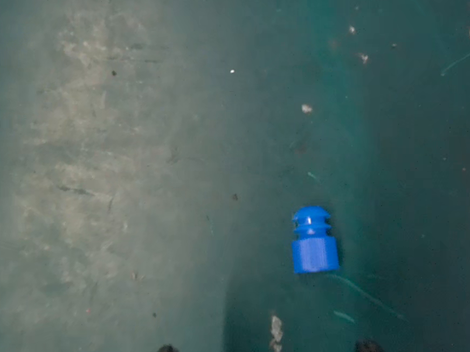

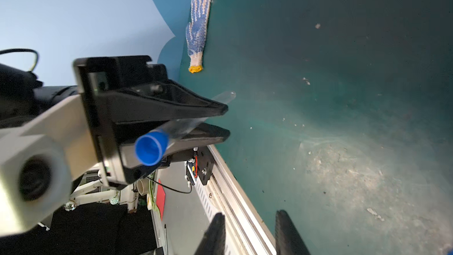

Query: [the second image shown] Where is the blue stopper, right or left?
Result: left
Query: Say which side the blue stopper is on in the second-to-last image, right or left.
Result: right
